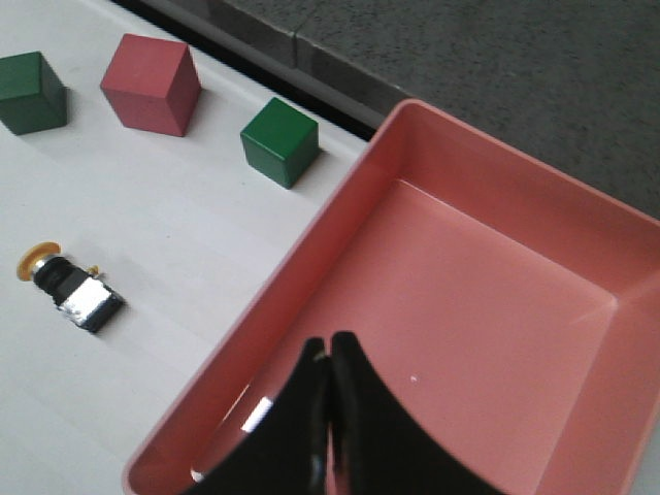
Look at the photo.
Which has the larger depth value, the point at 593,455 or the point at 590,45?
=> the point at 590,45
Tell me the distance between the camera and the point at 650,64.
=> 411 mm
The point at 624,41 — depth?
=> 421 mm
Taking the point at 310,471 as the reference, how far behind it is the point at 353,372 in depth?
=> 28 mm
